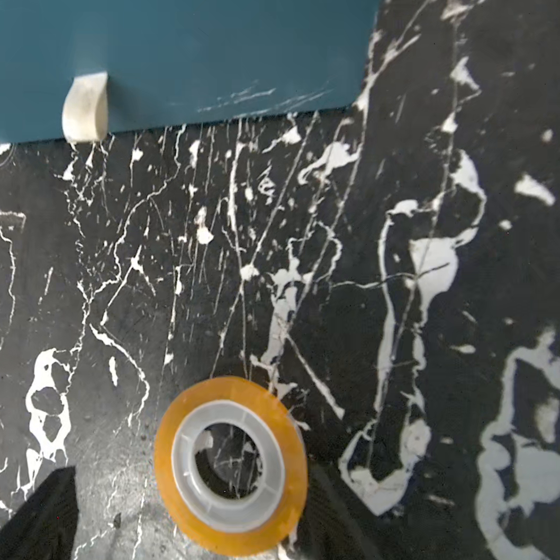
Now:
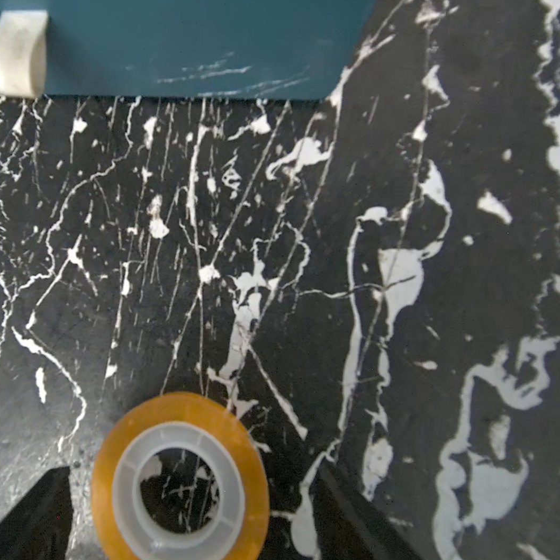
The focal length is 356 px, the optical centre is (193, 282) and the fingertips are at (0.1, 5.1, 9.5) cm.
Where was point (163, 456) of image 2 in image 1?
[214, 431]
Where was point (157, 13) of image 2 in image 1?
[191, 60]
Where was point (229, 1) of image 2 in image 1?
[248, 42]
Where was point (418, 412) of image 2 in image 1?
[456, 394]
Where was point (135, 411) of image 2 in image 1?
[188, 391]
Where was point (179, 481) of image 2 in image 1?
[229, 454]
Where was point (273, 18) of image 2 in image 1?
[288, 48]
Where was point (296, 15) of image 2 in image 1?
[307, 42]
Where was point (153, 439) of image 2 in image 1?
[204, 415]
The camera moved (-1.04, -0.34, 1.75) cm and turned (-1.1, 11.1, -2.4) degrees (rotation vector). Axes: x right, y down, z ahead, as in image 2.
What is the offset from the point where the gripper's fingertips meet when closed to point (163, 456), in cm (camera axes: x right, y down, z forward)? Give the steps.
In image 1: (214, 431)
Lens distortion: small
Corrected for the turn = (214, 431) rotated by (1.1, -11.1, 2.4) degrees = (139, 424)
Disparity in y = 424 - 456 = -32 px
Pixels from centre = 424 - 282 = 142 px
Depth = (focal length × move down - pixels from centre × move ahead) / disparity = (356 × (-0.34) - 142 × 1.75) / (-32) = (-121.04 - 248.5) / (-32) = -369.54 / (-32) = 11.5 cm
Right of the camera ≈ -1.0 cm
Down from the camera ≈ 5.2 cm
Offset = (right, down, depth) - fingertips = (-1.0, 5.2, 11.5) - (0.1, 5.1, 9.5) = (-1.1, 0.1, 2.0) cm
Between the fingers? no
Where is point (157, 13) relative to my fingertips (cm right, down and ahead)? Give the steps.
In image 1: (191, 60)
Lens distortion: small
Corrected for the turn = (191, 60) rotated by (1.1, -11.1, 2.4) degrees = (130, 45)
Disparity in y = 45 - 13 = 32 px
Pixels from centre = 45 - 282 = -237 px
Depth = (focal length × move down - pixels from centre × move ahead) / disparity = (356 × (-0.34) - (-237) × 1.75) / 32 = (-121.04 - (-414.75)) / 32 = 293.71 / 32 = 9.2 cm
Right of the camera ≈ -0.9 cm
Down from the camera ≈ -6.5 cm
Offset = (right, down, depth) - fingertips = (-0.9, -6.5, 9.2) - (0.1, 5.1, 9.5) = (-1.0, -11.6, -0.3) cm
Between the fingers? no
